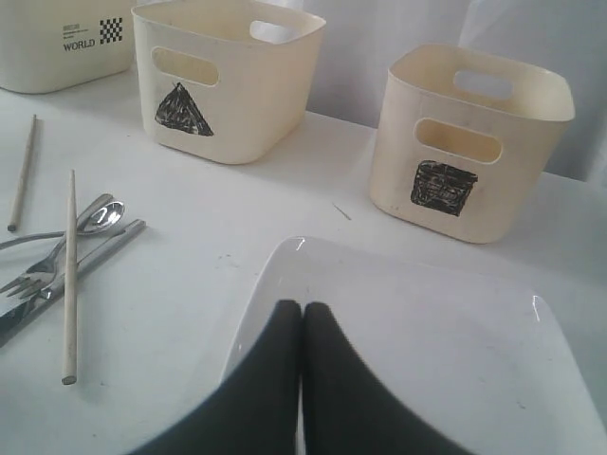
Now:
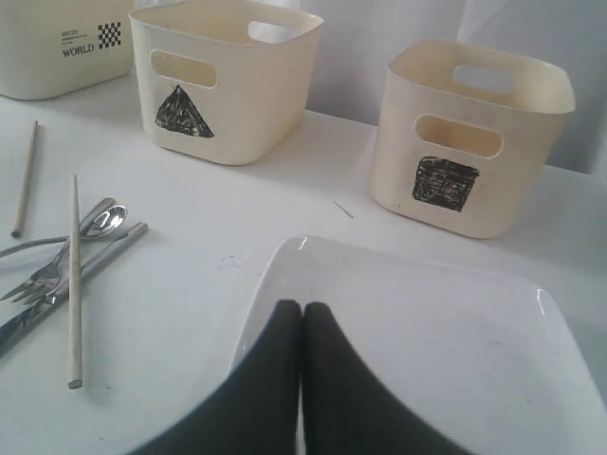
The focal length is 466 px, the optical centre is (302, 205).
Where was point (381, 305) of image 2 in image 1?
[377, 308]
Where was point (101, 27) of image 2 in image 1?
[103, 22]
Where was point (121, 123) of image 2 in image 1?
[121, 119]
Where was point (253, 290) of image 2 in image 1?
[250, 290]
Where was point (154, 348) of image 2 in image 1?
[149, 345]
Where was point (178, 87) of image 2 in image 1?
[179, 85]
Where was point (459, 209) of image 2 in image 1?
[457, 214]
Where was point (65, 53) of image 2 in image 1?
[66, 47]
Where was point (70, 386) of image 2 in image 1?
[64, 382]
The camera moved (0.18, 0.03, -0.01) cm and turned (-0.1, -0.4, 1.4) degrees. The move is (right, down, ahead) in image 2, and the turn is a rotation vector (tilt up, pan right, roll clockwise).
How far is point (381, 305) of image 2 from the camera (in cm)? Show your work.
Same point in image 1: (377, 308)
Lens distortion: small
Corrected for the turn = (377, 308) rotated by (0.1, 0.4, -1.4) degrees = (383, 305)
Shift in x = 383 - 381 = 2 px, too small to triangulate
Depth ≈ 38.6 cm
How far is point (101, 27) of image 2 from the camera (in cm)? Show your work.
Same point in image 1: (103, 22)
Lens distortion: small
Corrected for the turn = (103, 22) rotated by (0.1, 0.4, -1.4) degrees = (102, 26)
Shift in x = 102 - 101 = 1 px, too small to triangulate
Depth ≈ 65.8 cm
